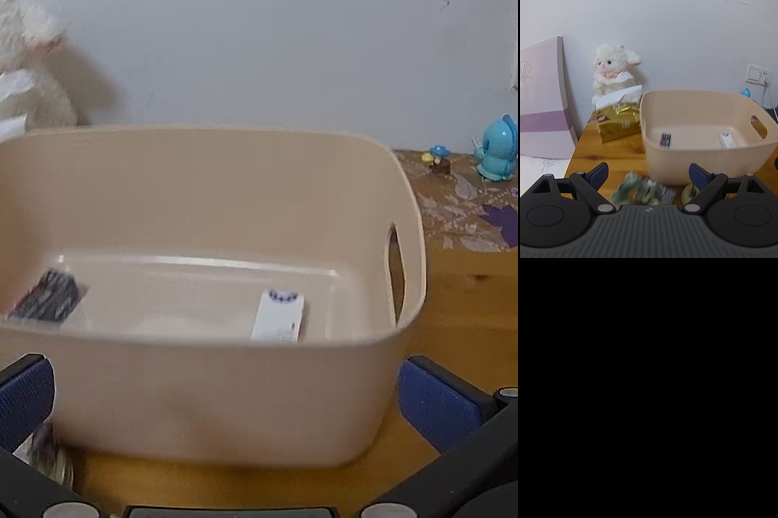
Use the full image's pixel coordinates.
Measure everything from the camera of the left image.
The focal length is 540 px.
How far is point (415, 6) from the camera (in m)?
0.525
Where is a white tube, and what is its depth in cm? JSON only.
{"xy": [279, 316], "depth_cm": 37.7}
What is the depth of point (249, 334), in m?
0.365
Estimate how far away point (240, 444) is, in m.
0.263
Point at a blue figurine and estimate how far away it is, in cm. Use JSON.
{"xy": [498, 159], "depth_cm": 53.9}
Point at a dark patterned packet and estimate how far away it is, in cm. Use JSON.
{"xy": [50, 296], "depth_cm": 40.4}
